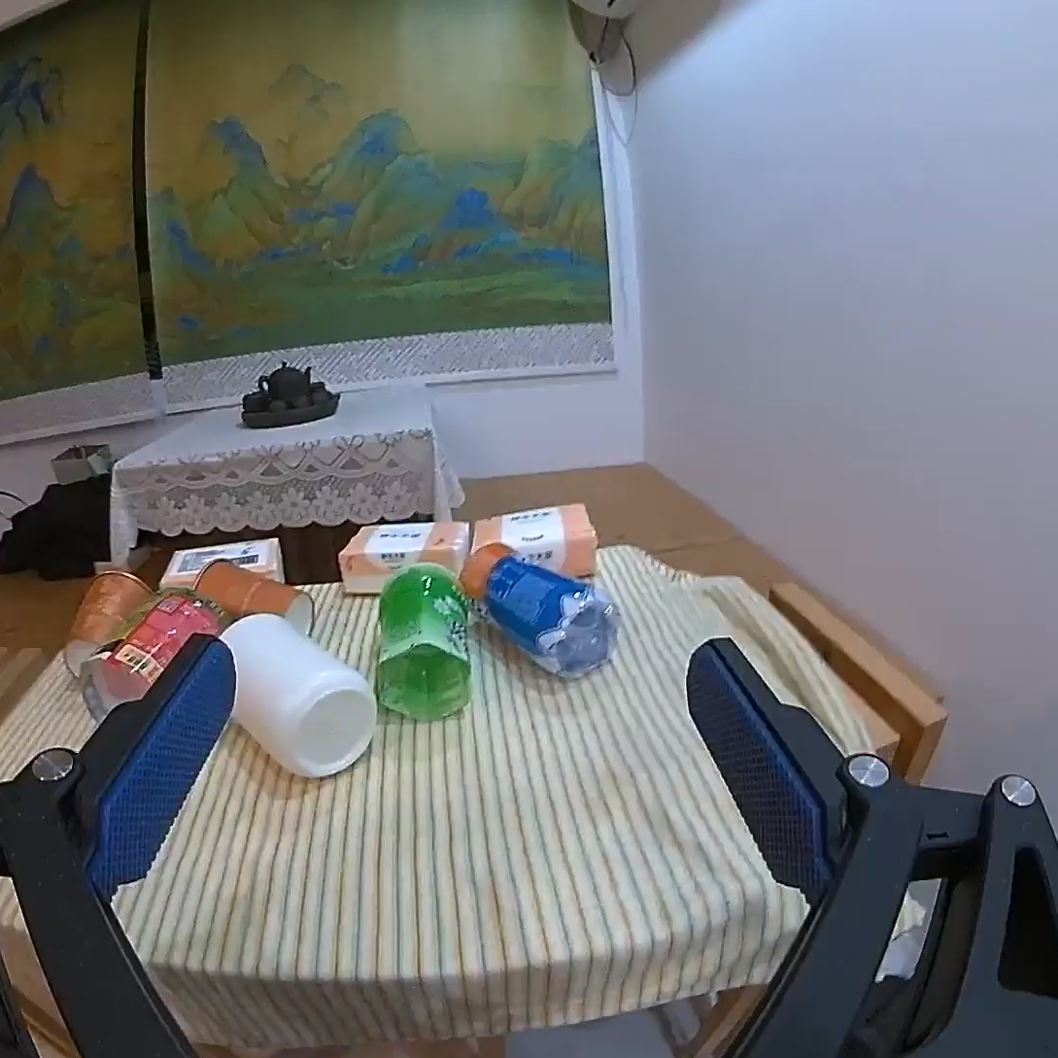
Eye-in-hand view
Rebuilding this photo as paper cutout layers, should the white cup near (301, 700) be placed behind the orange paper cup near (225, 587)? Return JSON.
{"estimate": "no"}
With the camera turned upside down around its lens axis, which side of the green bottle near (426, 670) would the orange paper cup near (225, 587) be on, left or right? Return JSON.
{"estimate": "right"}
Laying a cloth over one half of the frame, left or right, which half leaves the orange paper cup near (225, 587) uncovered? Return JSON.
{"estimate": "right"}
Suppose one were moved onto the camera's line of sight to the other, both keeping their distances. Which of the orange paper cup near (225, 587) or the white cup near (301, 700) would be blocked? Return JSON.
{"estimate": "the orange paper cup"}
